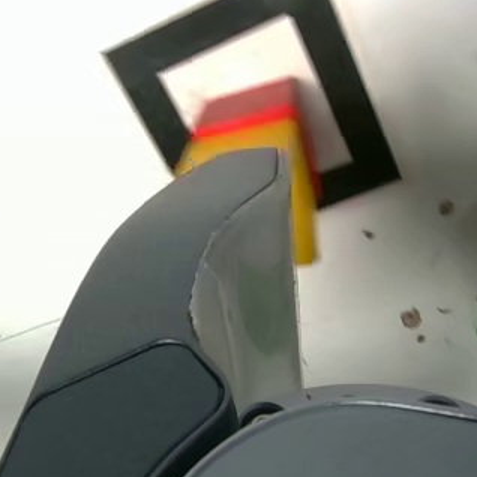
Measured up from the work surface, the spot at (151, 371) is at 19.7 centimetres.
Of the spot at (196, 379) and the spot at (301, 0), the spot at (301, 0) is lower.
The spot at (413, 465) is 21.3 centimetres above the work surface.
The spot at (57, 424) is 20.3 centimetres above the work surface.
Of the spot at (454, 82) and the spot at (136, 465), the spot at (454, 82) is lower.
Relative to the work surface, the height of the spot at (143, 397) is 20.1 centimetres.
